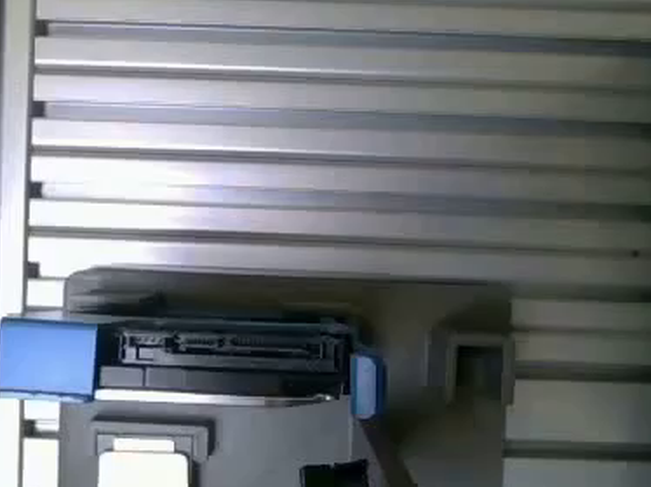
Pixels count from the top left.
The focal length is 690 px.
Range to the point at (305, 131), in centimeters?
Looking through the camera, the point at (305, 131) is about 34.0 centimeters away.
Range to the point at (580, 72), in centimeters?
Looking through the camera, the point at (580, 72) is about 35.0 centimeters away.
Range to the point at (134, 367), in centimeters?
Looking through the camera, the point at (134, 367) is about 18.3 centimeters away.
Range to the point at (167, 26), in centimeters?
Looking through the camera, the point at (167, 26) is about 34.0 centimeters away.
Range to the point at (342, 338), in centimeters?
Looking through the camera, the point at (342, 338) is about 19.2 centimeters away.
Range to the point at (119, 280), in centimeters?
Looking through the camera, the point at (119, 280) is about 32.7 centimeters away.
